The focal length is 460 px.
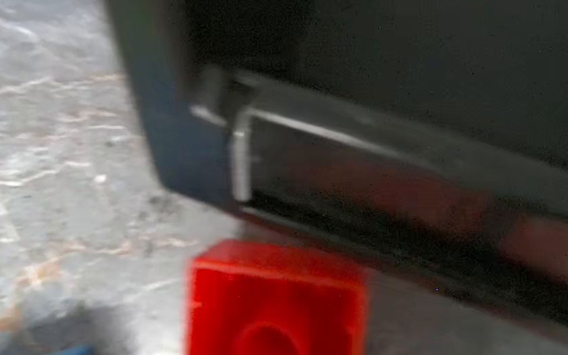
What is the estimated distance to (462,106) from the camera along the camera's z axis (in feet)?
0.30

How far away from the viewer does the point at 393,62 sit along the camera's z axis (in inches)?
3.62

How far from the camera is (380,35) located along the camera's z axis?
9.2 cm

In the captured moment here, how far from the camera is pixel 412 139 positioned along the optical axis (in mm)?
54

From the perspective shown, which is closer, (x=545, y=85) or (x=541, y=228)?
(x=541, y=228)

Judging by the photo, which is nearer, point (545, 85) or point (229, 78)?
point (229, 78)

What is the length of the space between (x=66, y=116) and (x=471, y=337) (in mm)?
104

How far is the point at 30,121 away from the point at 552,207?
11.3 cm

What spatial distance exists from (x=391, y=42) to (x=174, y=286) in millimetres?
71

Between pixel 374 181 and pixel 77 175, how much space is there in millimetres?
82

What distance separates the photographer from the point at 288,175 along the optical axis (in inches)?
2.47

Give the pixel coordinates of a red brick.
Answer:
(270, 352)

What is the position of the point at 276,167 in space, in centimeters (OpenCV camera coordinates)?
(-0.1, -0.1, 6.2)

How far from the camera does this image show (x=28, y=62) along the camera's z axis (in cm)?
11.2

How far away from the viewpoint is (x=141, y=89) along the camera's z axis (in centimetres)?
5.5

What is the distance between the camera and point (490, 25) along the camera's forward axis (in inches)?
3.49

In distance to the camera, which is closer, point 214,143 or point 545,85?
point 214,143

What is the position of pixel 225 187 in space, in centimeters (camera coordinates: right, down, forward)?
(-0.9, 0.1, 6.8)
